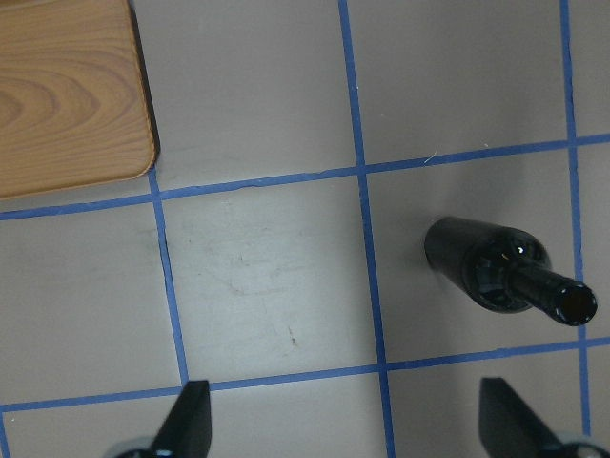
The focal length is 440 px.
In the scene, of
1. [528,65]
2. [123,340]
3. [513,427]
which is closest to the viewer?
[513,427]

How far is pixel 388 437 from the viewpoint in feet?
1.781

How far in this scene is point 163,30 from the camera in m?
0.492

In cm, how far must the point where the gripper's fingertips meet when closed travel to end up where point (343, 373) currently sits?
39.3

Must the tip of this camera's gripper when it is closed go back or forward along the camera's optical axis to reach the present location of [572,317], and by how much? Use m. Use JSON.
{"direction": "forward", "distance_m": 0.104}

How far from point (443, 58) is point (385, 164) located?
0.132 meters

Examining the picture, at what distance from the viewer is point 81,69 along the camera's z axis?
495 mm

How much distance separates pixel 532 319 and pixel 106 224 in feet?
1.692

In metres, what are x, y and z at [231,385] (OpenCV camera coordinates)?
(-0.095, 0.193, 0.538)

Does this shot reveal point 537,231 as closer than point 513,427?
No

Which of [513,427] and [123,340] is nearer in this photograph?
[513,427]

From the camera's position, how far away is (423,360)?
531 millimetres

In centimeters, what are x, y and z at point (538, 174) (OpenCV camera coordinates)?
(26.3, -6.2, 50.4)

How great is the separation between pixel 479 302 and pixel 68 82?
0.490m

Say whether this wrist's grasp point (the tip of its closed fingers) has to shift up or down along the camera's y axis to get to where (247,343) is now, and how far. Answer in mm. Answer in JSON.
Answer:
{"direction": "down", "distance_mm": 80}

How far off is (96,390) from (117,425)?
5.1 cm

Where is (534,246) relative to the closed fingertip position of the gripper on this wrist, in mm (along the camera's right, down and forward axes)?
(169, -44, 193)

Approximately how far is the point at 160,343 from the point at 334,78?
372 mm

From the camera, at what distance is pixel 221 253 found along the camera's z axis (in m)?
0.520

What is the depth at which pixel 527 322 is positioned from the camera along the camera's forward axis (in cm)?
52.4

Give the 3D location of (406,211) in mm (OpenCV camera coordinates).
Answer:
(113, -19, 511)

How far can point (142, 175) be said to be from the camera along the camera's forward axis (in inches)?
20.02

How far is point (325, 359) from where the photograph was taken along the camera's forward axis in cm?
53.2

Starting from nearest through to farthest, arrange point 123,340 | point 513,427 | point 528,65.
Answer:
point 513,427 → point 528,65 → point 123,340

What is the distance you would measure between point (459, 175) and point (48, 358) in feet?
1.772

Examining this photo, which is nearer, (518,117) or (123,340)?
(518,117)

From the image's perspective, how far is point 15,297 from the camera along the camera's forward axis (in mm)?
529
